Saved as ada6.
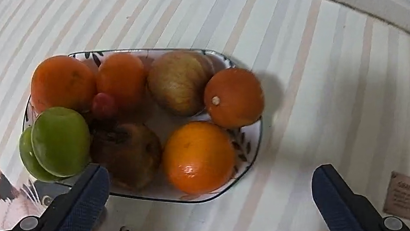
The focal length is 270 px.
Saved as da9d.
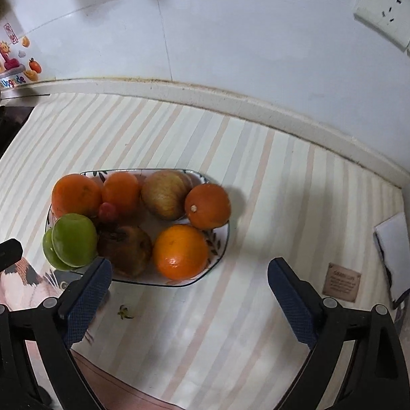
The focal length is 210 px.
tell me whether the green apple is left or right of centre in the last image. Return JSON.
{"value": "left"}
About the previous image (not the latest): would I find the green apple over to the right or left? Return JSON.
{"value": "left"}
